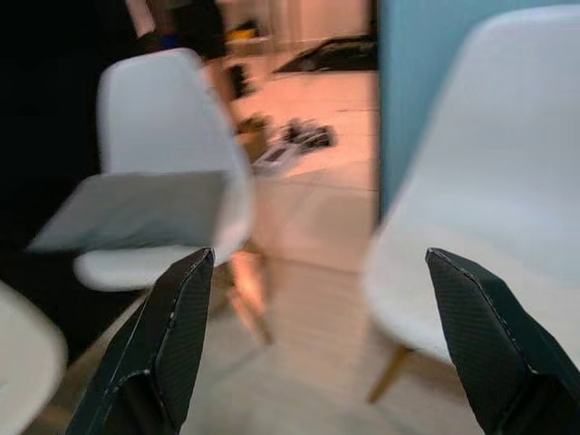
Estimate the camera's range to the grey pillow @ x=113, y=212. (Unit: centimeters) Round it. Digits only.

86

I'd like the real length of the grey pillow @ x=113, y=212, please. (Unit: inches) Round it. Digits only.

15

